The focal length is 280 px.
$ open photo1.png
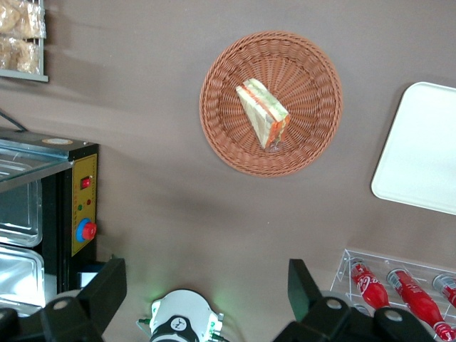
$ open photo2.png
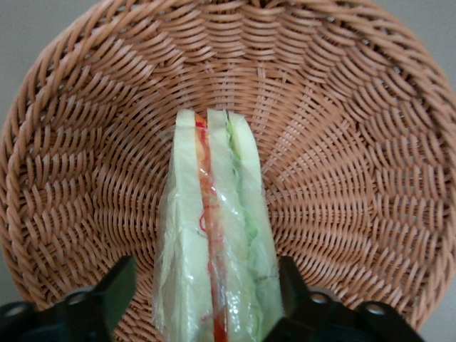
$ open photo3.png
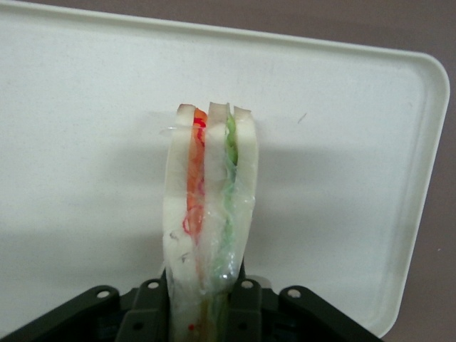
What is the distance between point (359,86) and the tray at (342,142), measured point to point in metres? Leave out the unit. 0.044
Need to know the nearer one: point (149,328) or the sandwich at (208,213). point (149,328)
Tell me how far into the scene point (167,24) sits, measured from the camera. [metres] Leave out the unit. 0.182
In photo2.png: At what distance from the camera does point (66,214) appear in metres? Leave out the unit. 0.196
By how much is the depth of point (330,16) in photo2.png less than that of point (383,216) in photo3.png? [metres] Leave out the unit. 0.091
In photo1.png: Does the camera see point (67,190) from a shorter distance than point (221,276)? yep
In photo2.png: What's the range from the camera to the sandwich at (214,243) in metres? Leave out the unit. 0.126
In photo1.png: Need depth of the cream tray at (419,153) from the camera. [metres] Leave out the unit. 0.611
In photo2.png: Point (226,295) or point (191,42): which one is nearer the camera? point (226,295)
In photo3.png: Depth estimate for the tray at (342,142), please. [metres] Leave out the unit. 0.218
